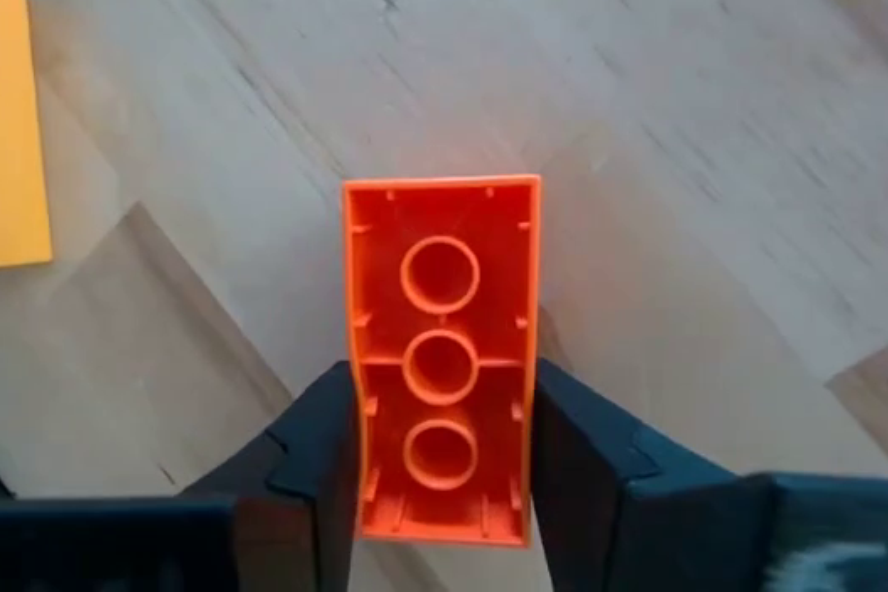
the depth at the orange-red block @ (442, 231)? Roughly is fine.
Answer: 9 cm
How much jaw opening does the orange-red block @ (442, 231) require? Roughly is fine.
Answer: 3 cm
What does the orange-red block @ (442, 231) measure lengthwise? Roughly is fine.
Answer: 6 cm
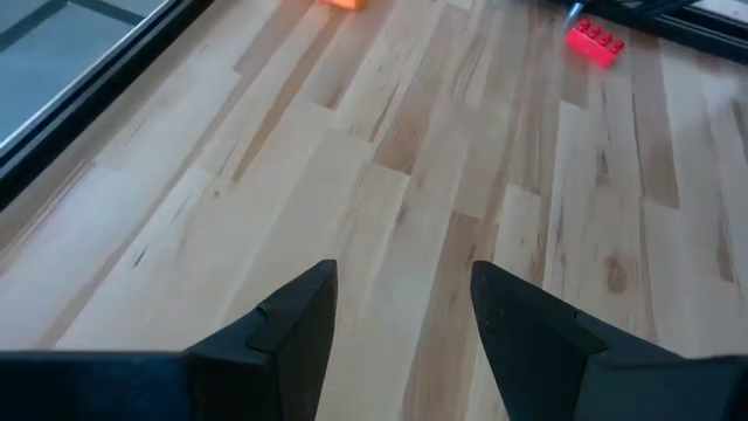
the depth at the red block @ (593, 42)? Roughly is fine.
Answer: 47 cm
How much jaw opening does the red block @ (593, 42) require? Roughly is fine.
Answer: 4 cm
What does the red block @ (593, 42) measure lengthwise? Roughly is fine.
Answer: 6 cm
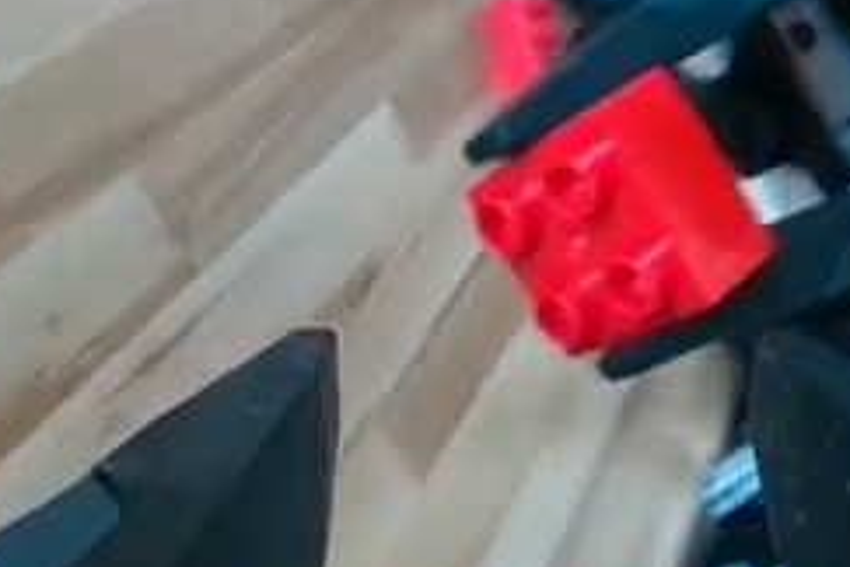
the depth at the red block @ (620, 229)? Roughly is fine.
Answer: 17 cm
